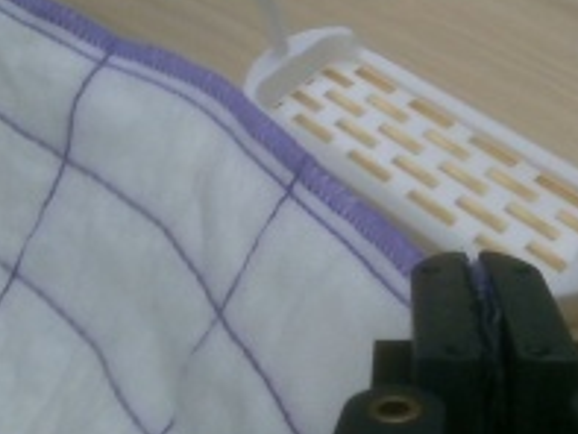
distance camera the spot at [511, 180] The depth is 227 mm.
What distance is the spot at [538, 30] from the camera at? Maybe 293 mm.
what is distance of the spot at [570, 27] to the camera Estimated at 290 mm.
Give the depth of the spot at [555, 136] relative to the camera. That's 252 mm.
